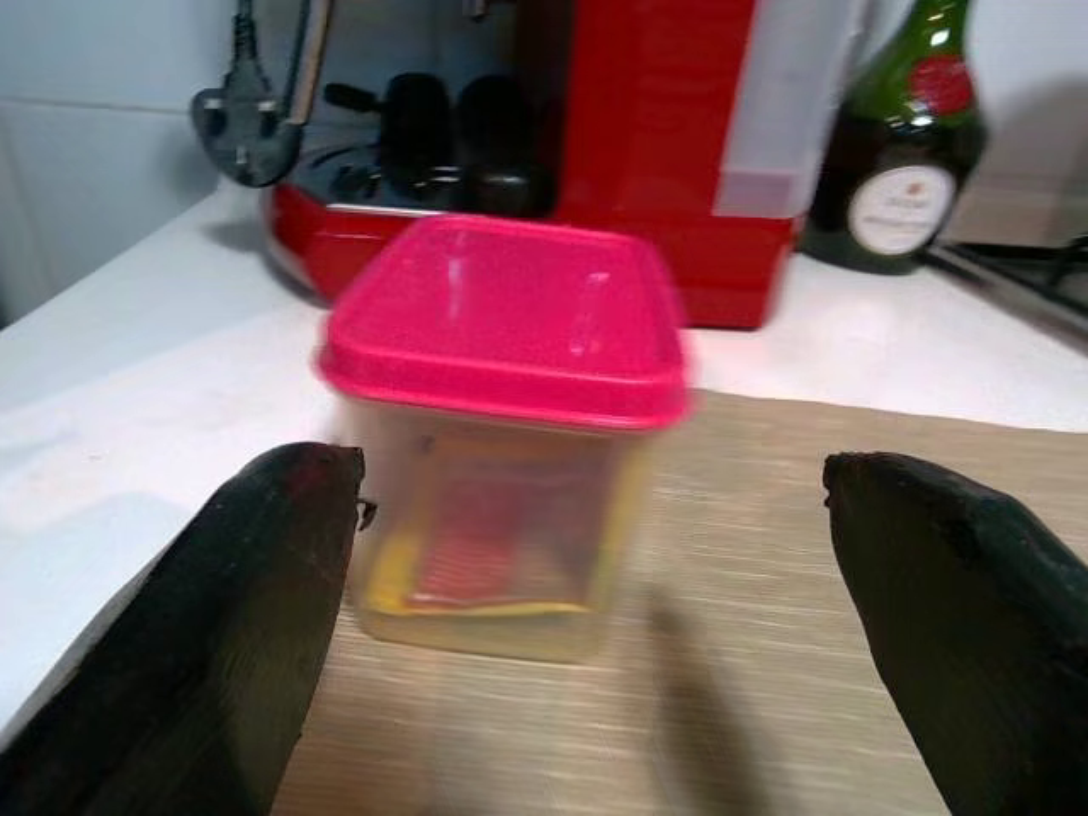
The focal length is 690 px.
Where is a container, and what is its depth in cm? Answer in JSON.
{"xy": [504, 356], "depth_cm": 12.6}
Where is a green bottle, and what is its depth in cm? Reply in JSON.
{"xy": [908, 136], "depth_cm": 41.0}
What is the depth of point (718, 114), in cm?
28.8
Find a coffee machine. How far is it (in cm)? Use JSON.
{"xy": [667, 123], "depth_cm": 28.7}
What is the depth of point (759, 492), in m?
0.217
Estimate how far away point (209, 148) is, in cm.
32.1
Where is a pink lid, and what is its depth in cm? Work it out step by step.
Position in the image: (549, 313)
Edge pixels: (340, 299), (678, 338)
Apparent span = sqrt((678 - 340)^2 + (338 - 299)^2) = 340 px
Actual span ≈ 7.1 cm
Depth = focal length * actual span / apparent span = 690 * 7.1 / 340 = 14.4 cm
